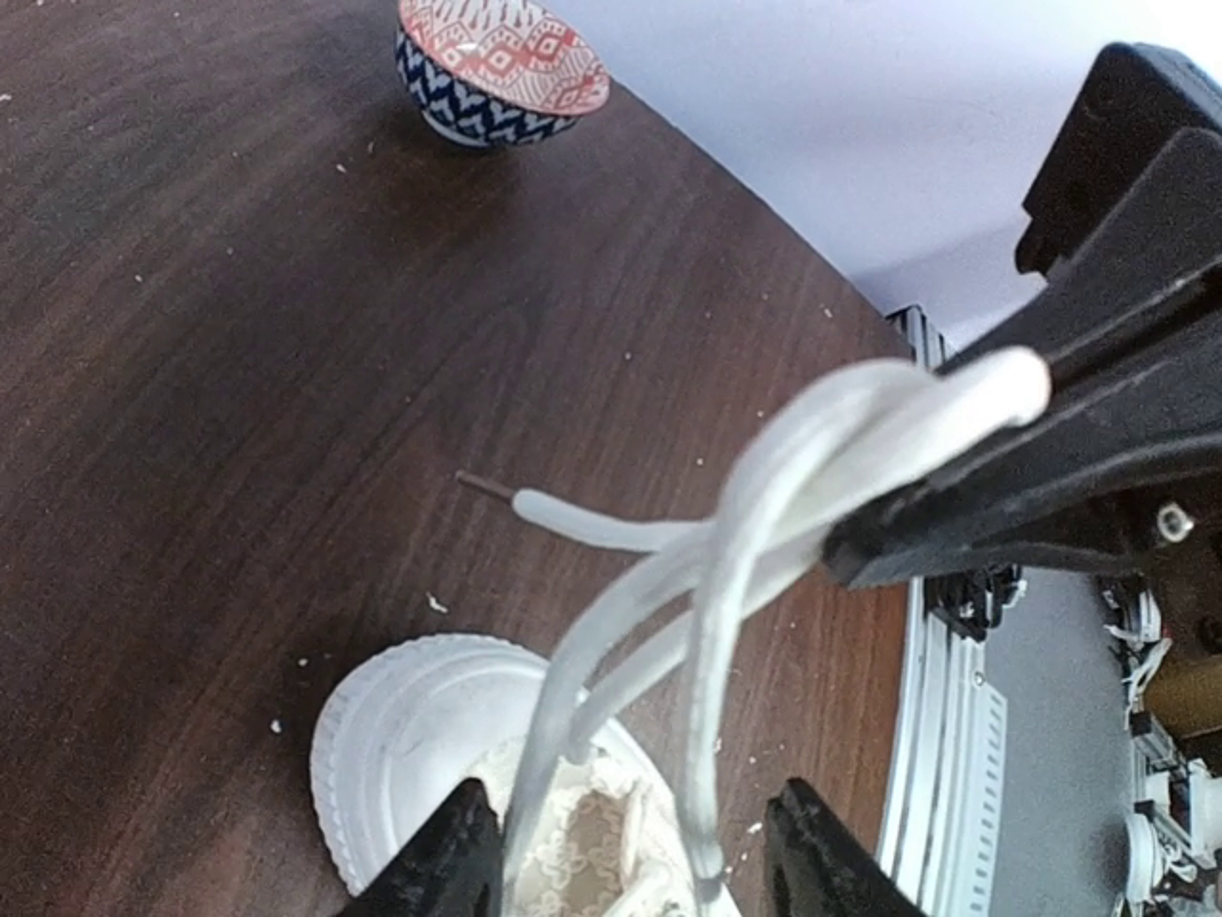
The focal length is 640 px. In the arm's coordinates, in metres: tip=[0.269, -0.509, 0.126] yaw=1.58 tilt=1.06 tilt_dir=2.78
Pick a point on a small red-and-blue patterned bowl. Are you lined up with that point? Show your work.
Small red-and-blue patterned bowl: at (503, 73)
Spot straight below the gripper: (436, 802)
Error right in the image ≈ -0.037 m (measured parallel to the ground, though from here the point appears right of the landing spot)
Error up in the image ≈ 0.351 m
Image right, in the arm's axes = (cos(yaw), sin(yaw)) = (cos(1.58), sin(1.58)) = (-0.009, 1.000)
Image up, in the arm's axes = (-sin(yaw), cos(yaw)) = (-1.000, -0.009)
Move = error right × image right + error up × image up = -0.037 × (-0.009, 1.000) + 0.351 × (-1.000, -0.009) = (-0.351, -0.040) m
New position = tip + move = (0.269, -0.509) + (-0.351, -0.040) = (-0.082, -0.549) m
Distance to move = √((-0.351)² + (-0.040)²) = 0.353 m
Lined up (within 0.02 m)? 0.353 ≥ 0.02, so no
